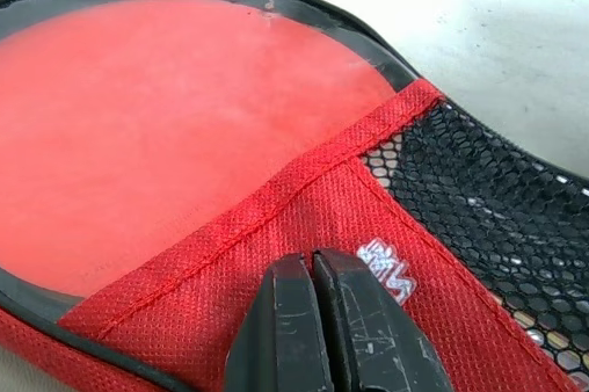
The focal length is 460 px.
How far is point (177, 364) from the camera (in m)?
0.089
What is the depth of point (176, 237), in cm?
11.6
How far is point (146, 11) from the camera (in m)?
0.178
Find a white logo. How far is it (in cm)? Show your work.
Location: (379, 256)
Opposite edges: (369, 244), (411, 293)
Span in pixels = √((411 - 369)² + (293 - 244)²) = 65 px
Physical span ≈ 1.5 cm
Distance from the camera = focal length · physical span / span in pixels = 460 · 1.5 / 65 = 10.6 cm
